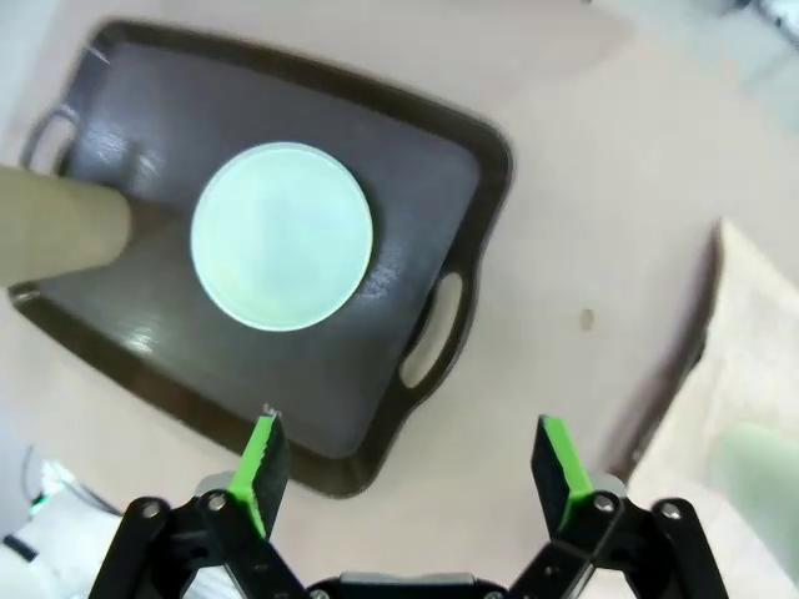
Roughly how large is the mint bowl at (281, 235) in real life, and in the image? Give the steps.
Actual size ≈ 11.4 cm
Edge pixels: (281, 142), (281, 331)
Size in the image = 331 - 142 = 189 px
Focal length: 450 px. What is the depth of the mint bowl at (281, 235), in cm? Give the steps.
Distance from the camera = focal length · actual size / size in the image = 450 · 11.4 / 189 = 27.1 cm
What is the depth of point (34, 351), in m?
0.348
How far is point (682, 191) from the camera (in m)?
0.295
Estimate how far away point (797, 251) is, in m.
0.290
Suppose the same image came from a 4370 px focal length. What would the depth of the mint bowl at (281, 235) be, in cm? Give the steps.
Distance from the camera = focal length · actual size / size in the image = 4370 · 11.4 / 189 = 263.6 cm
